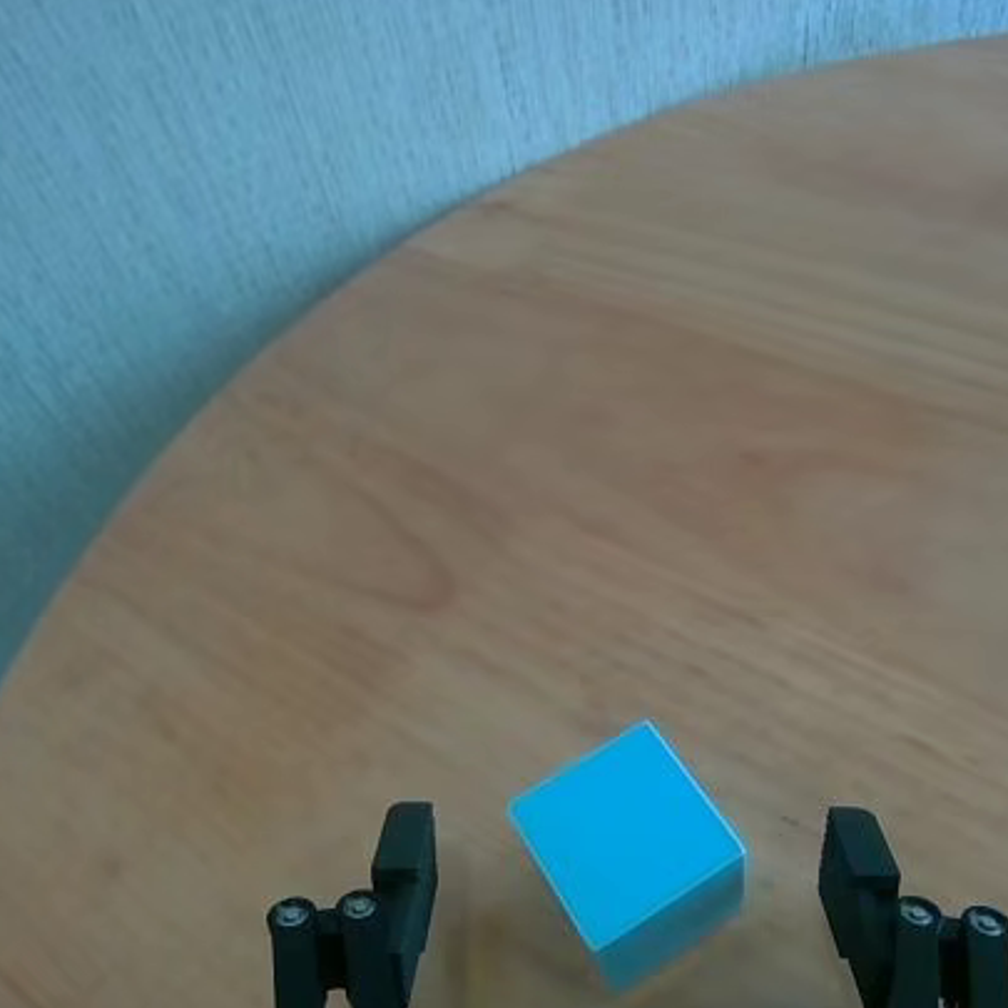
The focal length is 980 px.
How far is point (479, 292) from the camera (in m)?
0.307
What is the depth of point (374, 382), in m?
0.289
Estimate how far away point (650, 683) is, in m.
0.217
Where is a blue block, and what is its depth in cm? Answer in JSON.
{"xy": [638, 852], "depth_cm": 16.2}
